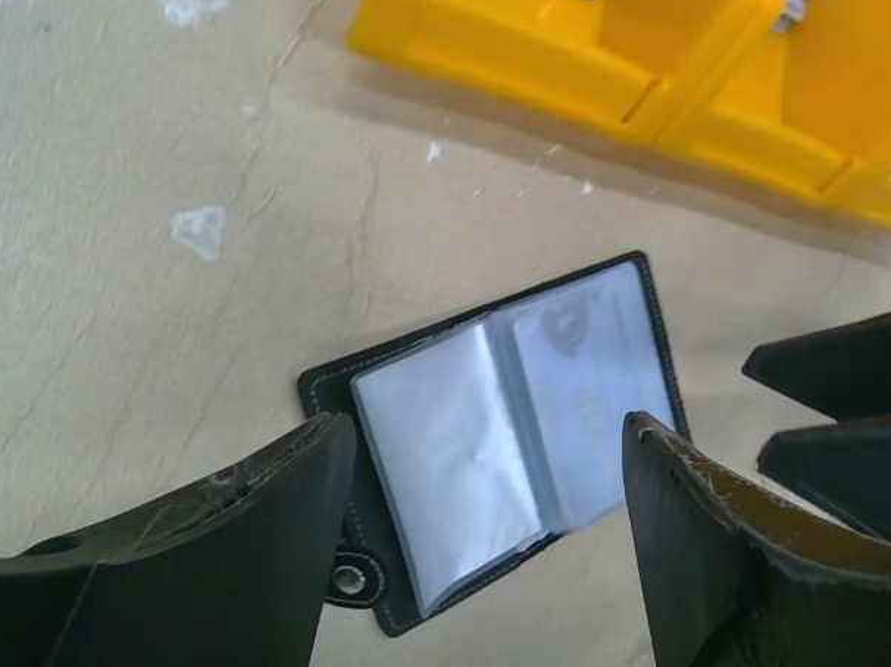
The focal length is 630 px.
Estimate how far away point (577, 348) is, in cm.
25.4
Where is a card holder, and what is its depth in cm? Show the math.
Position in the image: (488, 401)
Endpoints: (465, 314), (550, 542)
Size in the image = √((550 - 465)² + (542 - 314)²) = 243 px
Real size ≈ 9.9 cm
Depth = focal length · real size / size in the image = 630 · 9.9 / 243 = 25.7 cm
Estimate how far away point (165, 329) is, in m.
0.190
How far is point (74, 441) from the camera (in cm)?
17.9
